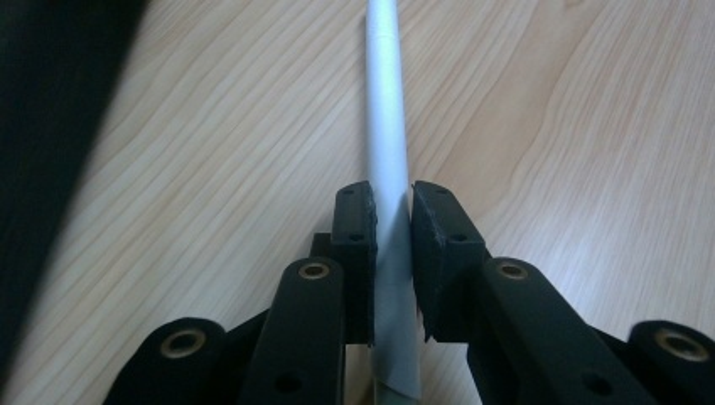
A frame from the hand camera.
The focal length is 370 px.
- Which one is closer to the lens, the wooden table near (572,127) or point (599,264), in this image?
= point (599,264)
- Between point (602,88) and point (380,321), which is at greater depth?
= point (602,88)
- Say how far point (161,313) is from the wooden table near (572,127). Measure in metres.
= 0.15
